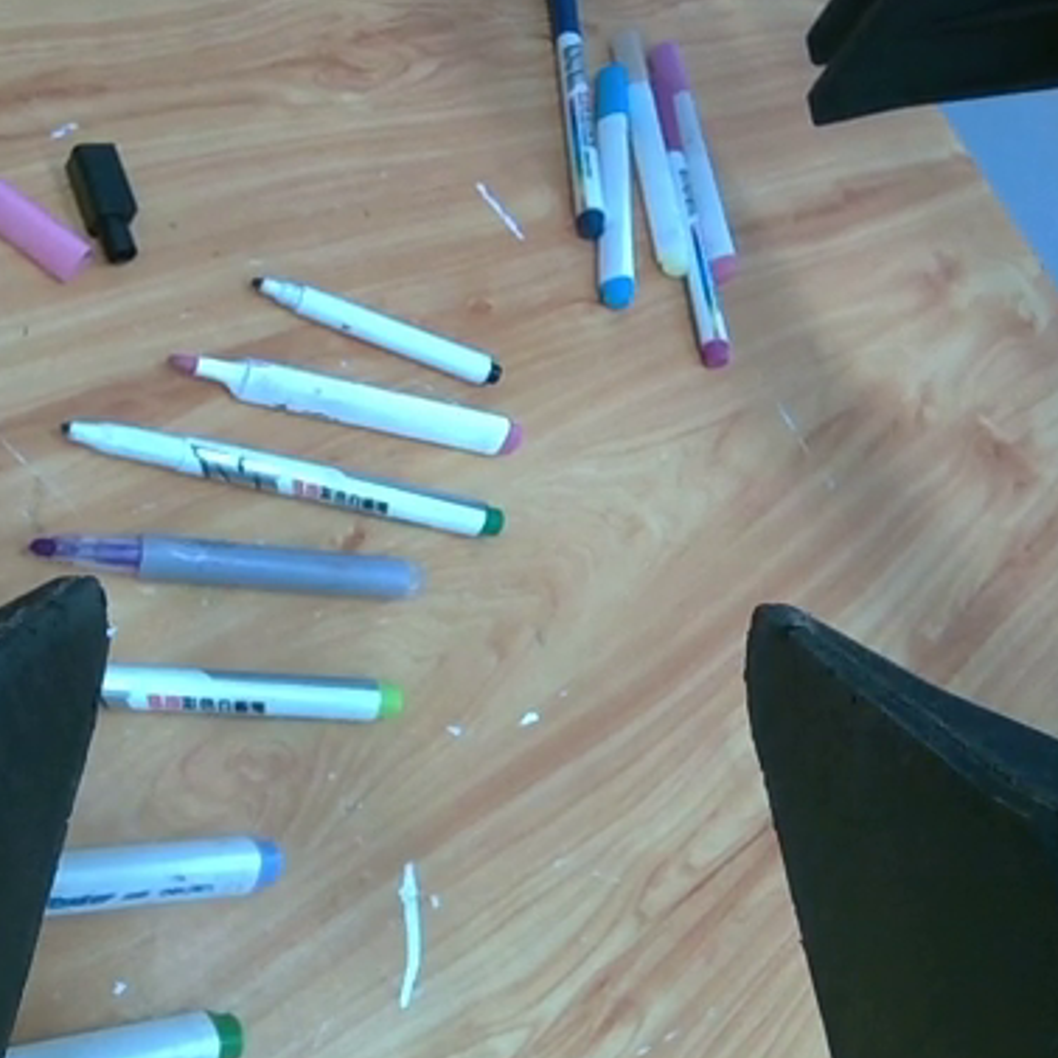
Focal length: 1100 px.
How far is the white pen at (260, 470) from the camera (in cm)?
31.6
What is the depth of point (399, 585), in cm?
30.5
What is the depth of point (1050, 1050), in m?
0.075
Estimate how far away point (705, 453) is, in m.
0.406
